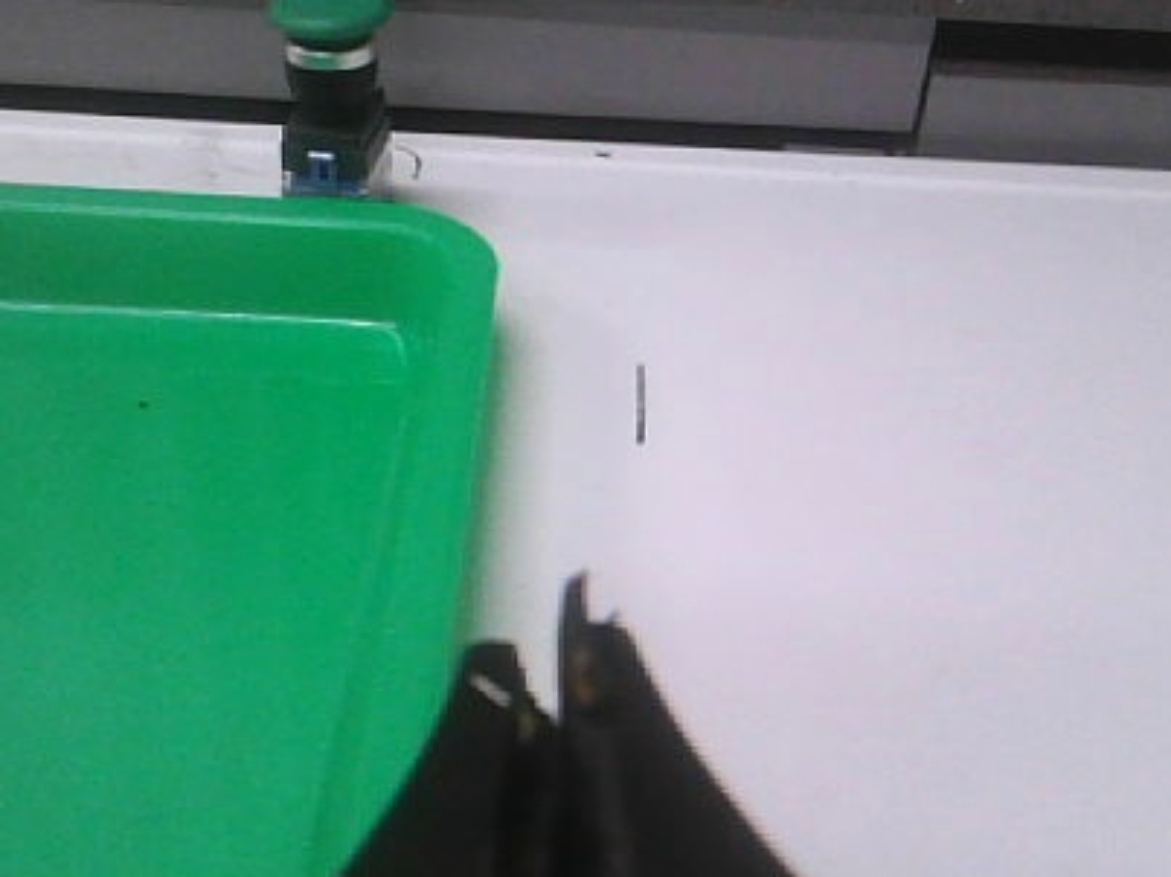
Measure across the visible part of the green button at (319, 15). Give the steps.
Actual span: about 3.5 cm
Endpoints: (271, 15), (387, 15)
Span in the image = 387 - 271 = 116 px
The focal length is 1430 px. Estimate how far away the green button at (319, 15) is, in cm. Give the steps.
Depth = focal length * actual span / span in the image = 1430 * 3.5 / 116 = 43.1 cm
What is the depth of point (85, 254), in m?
0.420
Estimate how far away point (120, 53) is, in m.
0.535
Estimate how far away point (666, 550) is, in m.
0.349
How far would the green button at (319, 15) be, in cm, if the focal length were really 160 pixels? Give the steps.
Depth = focal length * actual span / span in the image = 160 * 3.5 / 116 = 4.8 cm
